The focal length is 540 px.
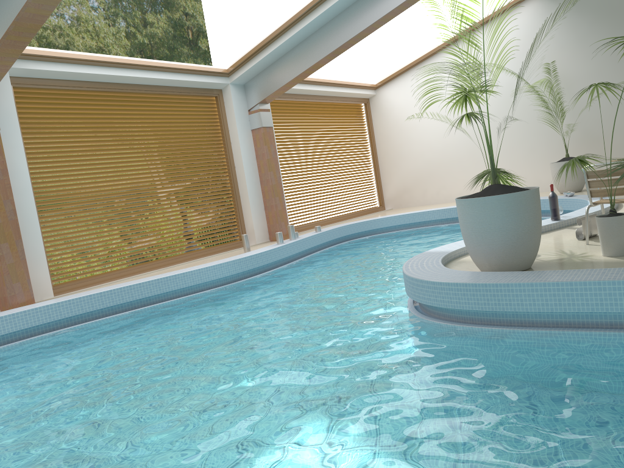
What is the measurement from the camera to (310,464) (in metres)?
2.36

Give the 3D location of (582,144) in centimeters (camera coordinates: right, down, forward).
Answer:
(574, -191, 1148)

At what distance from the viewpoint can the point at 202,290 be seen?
295 inches

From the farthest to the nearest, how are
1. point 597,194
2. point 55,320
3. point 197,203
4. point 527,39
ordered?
point 527,39
point 197,203
point 55,320
point 597,194

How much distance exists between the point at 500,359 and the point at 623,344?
70 cm

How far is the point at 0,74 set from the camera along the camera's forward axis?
243 inches

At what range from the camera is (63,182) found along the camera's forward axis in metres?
7.96

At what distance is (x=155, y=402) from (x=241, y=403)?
0.64 meters

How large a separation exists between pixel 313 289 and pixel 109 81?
187 inches

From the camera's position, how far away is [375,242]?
9.99m

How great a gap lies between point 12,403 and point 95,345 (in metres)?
1.39

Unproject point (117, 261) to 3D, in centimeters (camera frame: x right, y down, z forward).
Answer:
(-306, 43, 849)

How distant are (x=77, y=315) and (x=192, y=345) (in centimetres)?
257

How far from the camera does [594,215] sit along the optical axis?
17.7ft

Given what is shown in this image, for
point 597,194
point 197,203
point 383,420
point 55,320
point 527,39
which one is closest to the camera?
point 383,420

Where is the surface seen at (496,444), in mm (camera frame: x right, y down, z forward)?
(776, 886, 2275)

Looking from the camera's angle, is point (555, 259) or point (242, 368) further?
point (555, 259)

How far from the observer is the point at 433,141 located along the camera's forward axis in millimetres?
13480

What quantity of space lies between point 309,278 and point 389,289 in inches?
67.9

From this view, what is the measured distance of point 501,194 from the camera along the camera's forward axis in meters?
4.25

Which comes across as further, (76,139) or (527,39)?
(527,39)

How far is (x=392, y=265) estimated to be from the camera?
7.16 m
